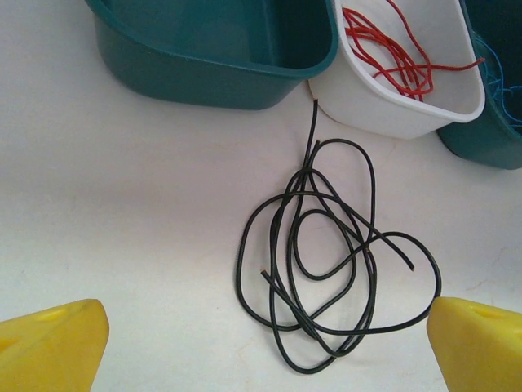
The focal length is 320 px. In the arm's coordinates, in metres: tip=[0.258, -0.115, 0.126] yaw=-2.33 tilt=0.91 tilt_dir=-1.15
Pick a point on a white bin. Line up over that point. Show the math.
White bin: pixel (360, 101)
Going straight down, the gripper lands at: (183, 318)
Error right in the picture ~ 0.114 m
Error up in the picture ~ 0.156 m
Picture right, in the arm's axes = (cos(yaw), sin(yaw)) = (cos(-2.33), sin(-2.33)) = (-0.688, -0.725)
Picture up, in the arm's axes = (-sin(yaw), cos(yaw)) = (0.725, -0.688)
Move = error right * picture right + error up * picture up = 0.114 * (-0.688, -0.725) + 0.156 * (0.725, -0.688) = (0.035, -0.190) m
Goal = tip + move = (0.258, -0.115) + (0.035, -0.190) = (0.293, -0.305) m
Length of the move = sqrt(0.035**2 + (-0.190)**2) = 0.193 m
Lined up before moving (within 0.02 m)? 0.193 >= 0.02, so no
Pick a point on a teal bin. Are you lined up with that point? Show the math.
Teal bin: pixel (262, 49)
Going straight down, the gripper lands at: (183, 318)
Error right in the picture ~ 0.047 m
Error up in the picture ~ 0.215 m
Picture right, in the arm's axes = (cos(yaw), sin(yaw)) = (cos(-2.33), sin(-2.33)) = (-0.688, -0.725)
Picture up, in the arm's axes = (-sin(yaw), cos(yaw)) = (0.725, -0.688)
Move = error right * picture right + error up * picture up = 0.047 * (-0.688, -0.725) + 0.215 * (0.725, -0.688) = (0.124, -0.182) m
Goal = tip + move = (0.258, -0.115) + (0.124, -0.182) = (0.382, -0.297) m
Length of the move = sqrt(0.124**2 + (-0.182)**2) = 0.220 m
Lined up (within 0.02 m)? 0.220 >= 0.02, so no
